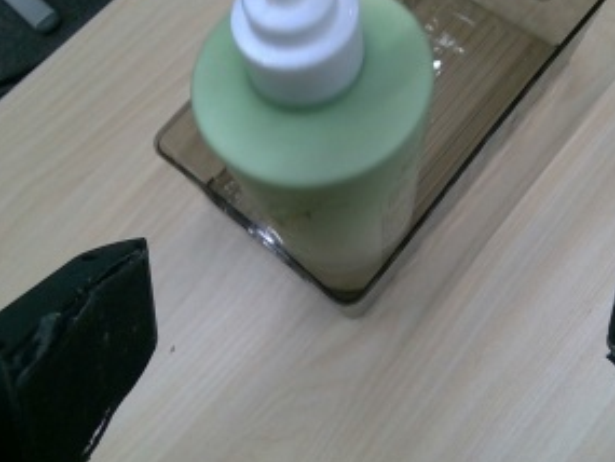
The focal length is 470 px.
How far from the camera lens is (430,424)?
0.282 meters

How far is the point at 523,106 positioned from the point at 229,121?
0.208 meters

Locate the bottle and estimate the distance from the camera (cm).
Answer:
(318, 134), 13.9 cm

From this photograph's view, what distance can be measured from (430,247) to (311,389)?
0.122 m

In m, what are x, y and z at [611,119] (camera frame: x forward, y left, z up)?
(0.318, -0.217, 0.079)

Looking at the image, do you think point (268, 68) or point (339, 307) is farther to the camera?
point (339, 307)

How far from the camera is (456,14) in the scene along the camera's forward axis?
1.194 feet

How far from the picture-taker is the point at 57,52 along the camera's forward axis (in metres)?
0.417

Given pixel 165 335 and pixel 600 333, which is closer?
pixel 600 333

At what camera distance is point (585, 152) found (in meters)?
0.314

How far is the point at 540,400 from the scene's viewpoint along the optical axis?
27.5cm

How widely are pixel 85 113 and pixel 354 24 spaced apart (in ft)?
1.102

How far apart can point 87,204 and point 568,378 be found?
0.357 meters

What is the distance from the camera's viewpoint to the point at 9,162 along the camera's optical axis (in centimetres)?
39.1

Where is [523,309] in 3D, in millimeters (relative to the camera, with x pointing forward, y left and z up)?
(292, -139, -51)

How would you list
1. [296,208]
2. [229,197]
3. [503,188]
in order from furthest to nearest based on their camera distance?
[229,197] → [503,188] → [296,208]

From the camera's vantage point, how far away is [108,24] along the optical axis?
41.8 cm

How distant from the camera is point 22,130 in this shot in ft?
1.306
